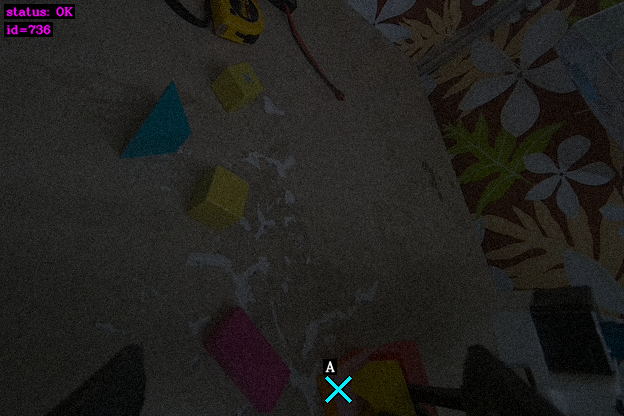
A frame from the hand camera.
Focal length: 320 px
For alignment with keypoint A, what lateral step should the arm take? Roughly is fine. 3 centimetres to the right
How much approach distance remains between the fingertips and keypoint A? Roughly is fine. ~9 centimetres
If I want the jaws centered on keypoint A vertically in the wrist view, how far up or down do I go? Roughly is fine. 16 centimetres down
